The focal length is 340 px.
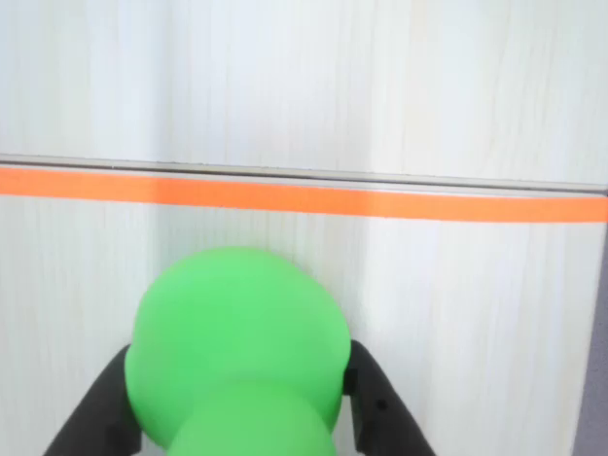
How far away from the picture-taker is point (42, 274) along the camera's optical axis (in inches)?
4.32

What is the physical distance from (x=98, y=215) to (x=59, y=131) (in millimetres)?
30

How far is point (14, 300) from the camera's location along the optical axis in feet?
0.35

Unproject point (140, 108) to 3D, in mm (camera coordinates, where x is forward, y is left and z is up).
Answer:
(111, 54, 39)

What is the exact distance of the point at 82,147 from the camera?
0.11 meters

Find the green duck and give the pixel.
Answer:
(234, 334)

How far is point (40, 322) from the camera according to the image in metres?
0.11

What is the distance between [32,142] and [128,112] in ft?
0.11

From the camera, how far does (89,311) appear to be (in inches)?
4.34

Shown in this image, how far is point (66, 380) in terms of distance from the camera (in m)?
0.11

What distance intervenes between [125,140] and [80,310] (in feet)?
0.20

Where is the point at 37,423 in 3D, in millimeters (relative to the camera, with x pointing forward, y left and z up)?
(105, 92, -67)

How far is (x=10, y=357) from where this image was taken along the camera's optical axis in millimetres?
106

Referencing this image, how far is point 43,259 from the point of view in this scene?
11.0 centimetres
